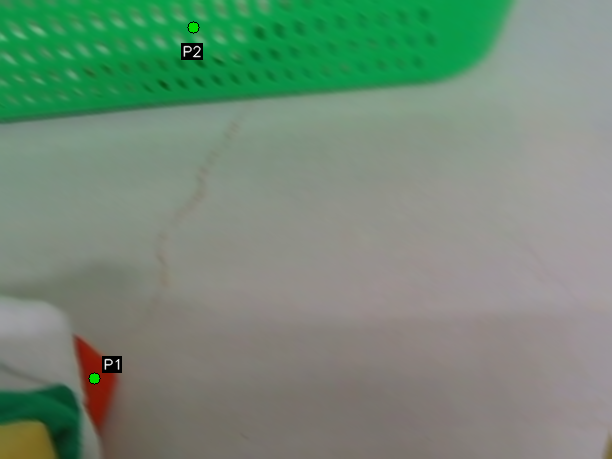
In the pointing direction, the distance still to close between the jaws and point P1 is 57 mm.
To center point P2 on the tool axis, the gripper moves 46 mm left and 57 mm up.
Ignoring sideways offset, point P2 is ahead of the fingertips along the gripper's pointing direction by 133 mm.
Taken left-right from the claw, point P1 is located 67 mm left.
